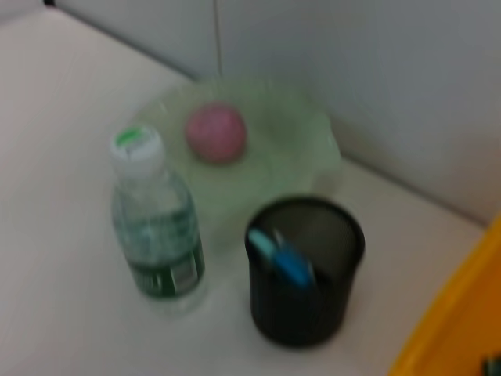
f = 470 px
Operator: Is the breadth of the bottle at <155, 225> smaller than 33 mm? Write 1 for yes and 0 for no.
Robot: 0
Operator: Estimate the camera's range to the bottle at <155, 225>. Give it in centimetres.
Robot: 32.2 cm
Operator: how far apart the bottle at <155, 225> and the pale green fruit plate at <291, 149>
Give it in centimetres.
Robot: 23.3 cm
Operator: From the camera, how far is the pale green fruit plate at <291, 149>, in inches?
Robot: 20.4 in
